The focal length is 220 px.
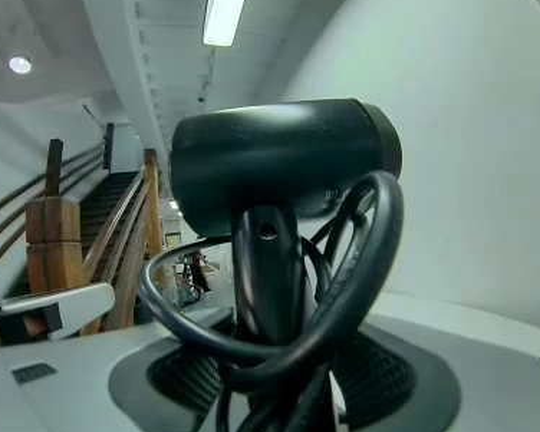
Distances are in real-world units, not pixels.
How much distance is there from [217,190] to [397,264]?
3.054ft

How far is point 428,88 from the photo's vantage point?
58.0 centimetres

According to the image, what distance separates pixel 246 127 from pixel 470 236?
772 millimetres

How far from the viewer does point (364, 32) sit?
779mm

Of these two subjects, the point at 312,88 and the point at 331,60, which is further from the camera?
the point at 312,88

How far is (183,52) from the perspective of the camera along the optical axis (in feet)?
5.00

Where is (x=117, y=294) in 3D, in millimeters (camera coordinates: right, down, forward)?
(-1015, 537, 1257)

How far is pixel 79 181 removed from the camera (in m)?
3.15

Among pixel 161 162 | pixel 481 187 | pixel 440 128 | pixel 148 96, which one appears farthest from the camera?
pixel 161 162

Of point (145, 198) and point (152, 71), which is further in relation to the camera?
point (145, 198)

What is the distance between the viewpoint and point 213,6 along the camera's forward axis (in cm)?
85.1

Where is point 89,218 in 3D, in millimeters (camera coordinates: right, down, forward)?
(-2734, 85, 2790)

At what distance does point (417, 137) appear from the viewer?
2.189ft

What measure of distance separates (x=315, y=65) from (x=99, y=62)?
4.84 metres

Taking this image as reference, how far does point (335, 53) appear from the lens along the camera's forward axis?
3.288 ft

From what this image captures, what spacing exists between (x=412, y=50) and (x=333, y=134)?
91.5 cm

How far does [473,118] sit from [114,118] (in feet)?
23.53

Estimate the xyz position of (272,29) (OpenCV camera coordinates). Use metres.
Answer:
(0.005, -1.518, 1.416)

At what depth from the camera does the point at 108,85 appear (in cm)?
414.9

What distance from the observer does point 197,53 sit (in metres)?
1.57

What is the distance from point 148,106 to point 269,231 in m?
2.43

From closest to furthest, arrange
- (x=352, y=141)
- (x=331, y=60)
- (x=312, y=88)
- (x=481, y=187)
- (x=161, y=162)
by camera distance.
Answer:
1. (x=352, y=141)
2. (x=481, y=187)
3. (x=331, y=60)
4. (x=312, y=88)
5. (x=161, y=162)

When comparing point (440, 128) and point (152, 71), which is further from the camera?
point (152, 71)
